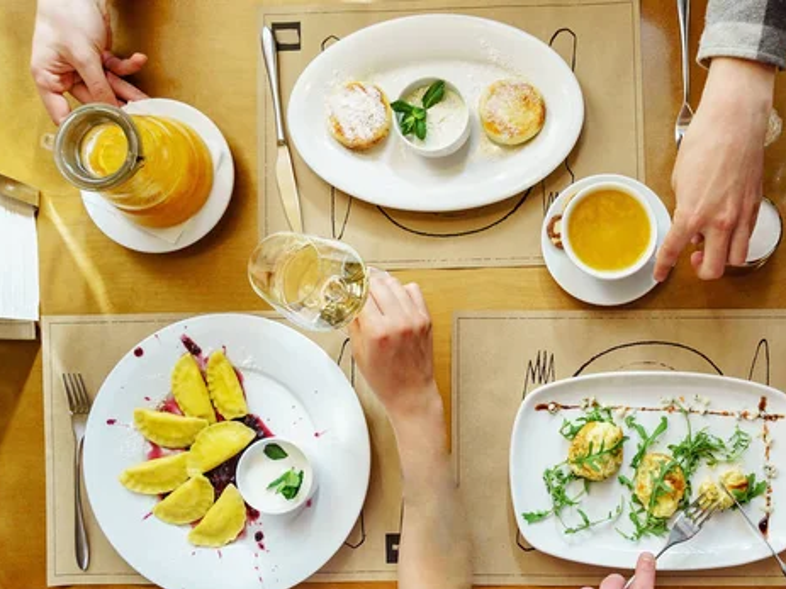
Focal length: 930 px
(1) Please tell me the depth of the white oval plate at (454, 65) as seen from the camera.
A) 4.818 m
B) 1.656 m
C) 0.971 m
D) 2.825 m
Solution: C) 0.971 m
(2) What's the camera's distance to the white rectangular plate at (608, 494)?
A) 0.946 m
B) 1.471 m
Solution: A) 0.946 m
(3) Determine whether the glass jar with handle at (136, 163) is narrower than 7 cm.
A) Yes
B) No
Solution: B) No
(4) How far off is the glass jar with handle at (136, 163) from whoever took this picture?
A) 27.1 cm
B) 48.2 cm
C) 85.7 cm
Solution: C) 85.7 cm
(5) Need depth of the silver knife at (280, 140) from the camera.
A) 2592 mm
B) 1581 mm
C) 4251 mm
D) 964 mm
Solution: D) 964 mm
